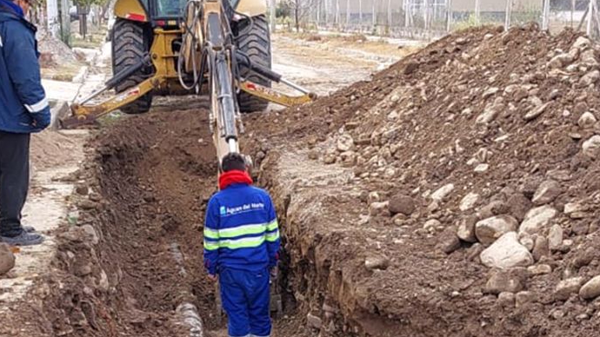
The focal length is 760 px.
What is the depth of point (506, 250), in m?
4.141
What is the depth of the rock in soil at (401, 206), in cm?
528.5
